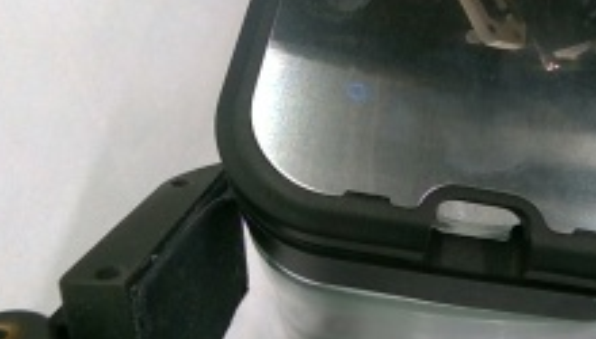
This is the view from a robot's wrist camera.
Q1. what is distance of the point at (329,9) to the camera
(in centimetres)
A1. Looks like 8.3 cm.

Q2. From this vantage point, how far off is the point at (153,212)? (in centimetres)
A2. It's 8.8 cm away.

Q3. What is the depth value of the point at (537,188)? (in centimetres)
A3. Roughly 7.1 cm from the viewpoint.

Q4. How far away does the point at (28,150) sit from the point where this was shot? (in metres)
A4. I'd say 0.181 m.

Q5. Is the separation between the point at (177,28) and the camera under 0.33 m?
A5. yes

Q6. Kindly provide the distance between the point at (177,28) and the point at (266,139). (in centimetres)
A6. They're about 13.3 cm apart.

